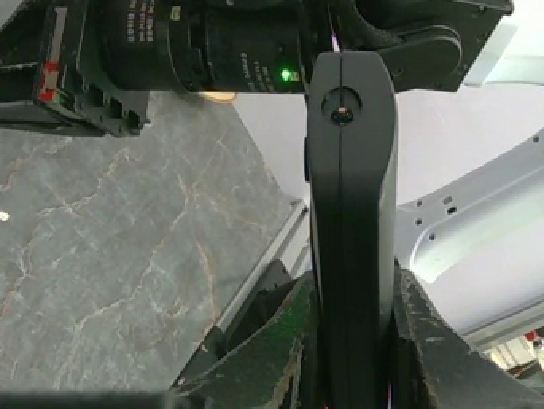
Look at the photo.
Operator: Is point column 204, row 172 or point column 368, row 145 the nearer one?
Robot: Point column 204, row 172 and point column 368, row 145 differ in depth, and the closer of them is point column 368, row 145.
Operator: What distance separates the remote control located at column 352, row 167 from the camera?
Robot: Seen from the camera, the remote control located at column 352, row 167 lies at a depth of 8.6 cm.
Operator: how far away is point column 272, row 42 from the remote control located at column 352, row 167
Robot: Between the remote control located at column 352, row 167 and point column 272, row 42, the distance is 22.6 cm.
Operator: Looking at this photo, what's the depth of point column 261, row 247?
Robot: Point column 261, row 247 is at a depth of 68.3 cm.
Operator: Has point column 177, row 260 got more than 100 cm of space between it and the camera?
Robot: no
Operator: How far does point column 116, row 304 lie from the point of view of this shot?
Robot: From the viewpoint of this photo, point column 116, row 304 is 43.0 cm away.
